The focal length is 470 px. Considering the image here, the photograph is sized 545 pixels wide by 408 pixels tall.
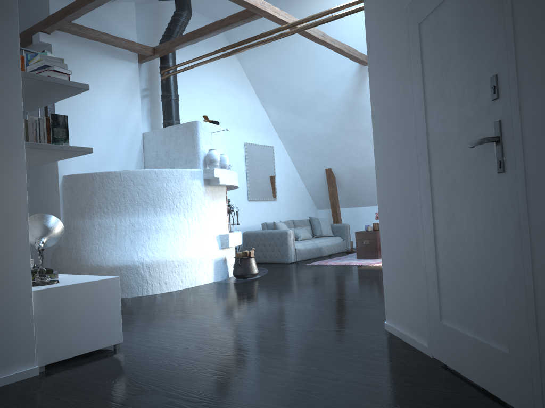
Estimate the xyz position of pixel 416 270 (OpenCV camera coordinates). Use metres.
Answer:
(0.87, 0.40, 2.84)

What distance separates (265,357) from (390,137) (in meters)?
1.62

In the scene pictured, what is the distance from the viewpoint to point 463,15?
7.07ft

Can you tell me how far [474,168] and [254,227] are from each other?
25.4 ft

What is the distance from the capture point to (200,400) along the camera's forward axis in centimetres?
228

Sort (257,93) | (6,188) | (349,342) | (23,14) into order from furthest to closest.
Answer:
(257,93), (23,14), (349,342), (6,188)

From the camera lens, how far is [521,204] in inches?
71.5

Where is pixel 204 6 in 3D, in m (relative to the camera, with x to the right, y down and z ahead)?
(-1.24, -3.60, 8.59)

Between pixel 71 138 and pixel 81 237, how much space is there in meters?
1.42

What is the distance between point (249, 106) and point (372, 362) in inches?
310

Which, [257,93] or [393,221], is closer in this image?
[393,221]

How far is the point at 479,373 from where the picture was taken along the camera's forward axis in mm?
2190

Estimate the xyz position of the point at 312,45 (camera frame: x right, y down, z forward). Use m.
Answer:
(0.74, -2.94, 8.76)

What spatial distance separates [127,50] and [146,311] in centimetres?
425

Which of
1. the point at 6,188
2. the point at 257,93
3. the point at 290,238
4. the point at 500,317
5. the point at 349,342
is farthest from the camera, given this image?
the point at 257,93

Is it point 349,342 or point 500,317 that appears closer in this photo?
point 500,317

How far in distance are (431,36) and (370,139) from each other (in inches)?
287

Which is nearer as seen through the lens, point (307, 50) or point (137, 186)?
point (137, 186)

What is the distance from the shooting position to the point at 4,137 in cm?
280

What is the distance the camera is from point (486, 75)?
201cm

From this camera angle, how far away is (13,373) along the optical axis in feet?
9.01

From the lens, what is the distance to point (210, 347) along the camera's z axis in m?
3.23

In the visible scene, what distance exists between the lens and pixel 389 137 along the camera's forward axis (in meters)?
3.14
